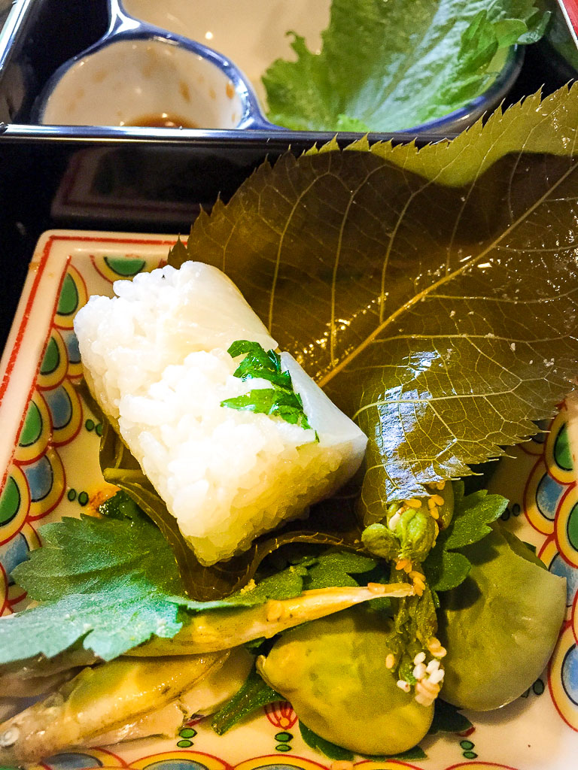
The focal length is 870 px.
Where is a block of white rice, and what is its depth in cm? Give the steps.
Pixel: (188, 414)
Edges: (114, 285), (294, 516)
Size in pixels = √((294 - 114)² + (516 - 285)²) = 293 px
Physical size ≈ 4.5 cm
Depth = focal length × physical size / size in pixels = 870 × 4.5 / 293 = 13.4 cm
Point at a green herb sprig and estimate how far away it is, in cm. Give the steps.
Pixel: (266, 396)
Edges: (232, 343), (315, 441)
Size in pixels = √((315 - 232)² + (441 - 343)²) = 128 px
Physical size ≈ 1.9 cm
Depth = focal length × physical size / size in pixels = 870 × 1.9 / 128 = 12.9 cm
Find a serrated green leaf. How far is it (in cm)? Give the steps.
Pixel: (98, 559)
Edges: (13, 571), (171, 555)
Size in pixels = √((171 - 13)² + (571 - 555)²) = 159 px
Physical size ≈ 2.5 cm
Depth = focal length × physical size / size in pixels = 870 × 2.5 / 159 = 13.7 cm
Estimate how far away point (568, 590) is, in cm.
13.3
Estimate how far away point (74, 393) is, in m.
0.160
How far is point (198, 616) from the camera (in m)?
0.126
